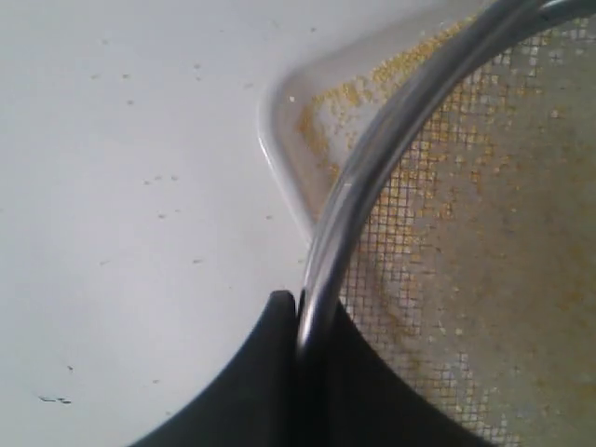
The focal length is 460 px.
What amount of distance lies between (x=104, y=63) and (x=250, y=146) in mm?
70

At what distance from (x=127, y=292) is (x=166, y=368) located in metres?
0.04

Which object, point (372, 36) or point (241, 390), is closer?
point (241, 390)

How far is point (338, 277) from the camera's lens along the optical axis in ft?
0.31

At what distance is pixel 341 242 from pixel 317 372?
1.03 inches

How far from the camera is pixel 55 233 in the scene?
202 millimetres

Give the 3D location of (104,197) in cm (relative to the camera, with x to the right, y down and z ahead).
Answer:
(-8.4, -0.2, 20.2)

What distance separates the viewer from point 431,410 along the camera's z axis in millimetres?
68

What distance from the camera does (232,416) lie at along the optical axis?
0.07 m

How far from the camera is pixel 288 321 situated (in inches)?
3.82

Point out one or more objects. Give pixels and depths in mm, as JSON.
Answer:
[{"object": "tray", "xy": [337, 116], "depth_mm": 203}]

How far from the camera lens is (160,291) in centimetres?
20.7

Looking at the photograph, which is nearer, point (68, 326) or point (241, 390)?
point (241, 390)

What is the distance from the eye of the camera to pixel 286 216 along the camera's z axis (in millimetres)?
206

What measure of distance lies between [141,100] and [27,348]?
0.399 ft

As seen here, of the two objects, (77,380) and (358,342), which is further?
(77,380)

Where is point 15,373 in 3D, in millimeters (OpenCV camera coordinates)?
(-126, 76, 207)

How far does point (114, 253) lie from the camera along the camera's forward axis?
0.20 meters
